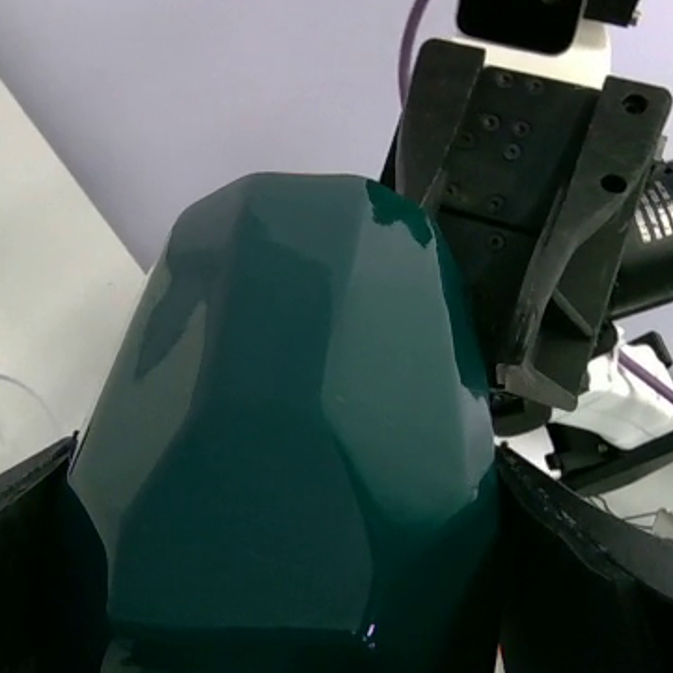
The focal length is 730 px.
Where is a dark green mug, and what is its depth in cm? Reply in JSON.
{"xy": [271, 618], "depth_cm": 9.3}
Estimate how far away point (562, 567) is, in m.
0.098
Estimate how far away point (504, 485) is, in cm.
12.3
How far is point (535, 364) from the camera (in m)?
0.212
